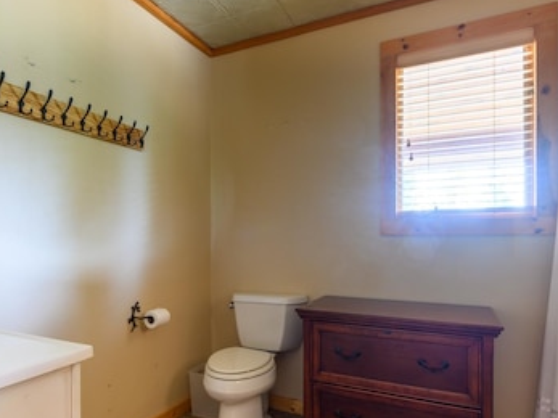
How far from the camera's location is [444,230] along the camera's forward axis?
2206mm

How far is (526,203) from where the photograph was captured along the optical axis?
211cm

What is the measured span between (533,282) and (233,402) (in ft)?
5.06

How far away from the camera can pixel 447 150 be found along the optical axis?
226 centimetres

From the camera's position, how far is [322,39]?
251cm

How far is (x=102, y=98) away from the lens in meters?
1.86

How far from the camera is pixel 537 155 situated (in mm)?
2096

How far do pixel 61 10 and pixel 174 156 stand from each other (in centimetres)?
93

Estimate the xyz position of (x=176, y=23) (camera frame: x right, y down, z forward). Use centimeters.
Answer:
(-63, -109, 240)

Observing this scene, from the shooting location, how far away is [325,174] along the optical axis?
8.01 ft

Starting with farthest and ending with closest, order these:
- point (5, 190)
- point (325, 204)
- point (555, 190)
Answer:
point (325, 204), point (555, 190), point (5, 190)

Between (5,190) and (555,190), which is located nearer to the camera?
(5,190)

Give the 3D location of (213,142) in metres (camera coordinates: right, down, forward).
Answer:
(-0.48, -0.44, 2.74)

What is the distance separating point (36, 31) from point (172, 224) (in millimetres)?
1172

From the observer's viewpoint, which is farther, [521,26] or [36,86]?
[521,26]

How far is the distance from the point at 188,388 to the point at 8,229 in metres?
1.49

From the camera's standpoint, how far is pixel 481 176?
7.20 feet

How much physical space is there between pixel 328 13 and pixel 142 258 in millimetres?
1738

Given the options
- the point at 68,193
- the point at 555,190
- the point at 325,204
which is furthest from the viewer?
the point at 325,204

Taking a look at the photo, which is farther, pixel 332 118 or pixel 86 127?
pixel 332 118

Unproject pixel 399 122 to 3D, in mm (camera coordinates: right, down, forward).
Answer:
(624, -452, 2337)

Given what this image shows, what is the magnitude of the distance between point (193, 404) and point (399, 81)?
2.19m

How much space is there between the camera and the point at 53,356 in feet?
2.64
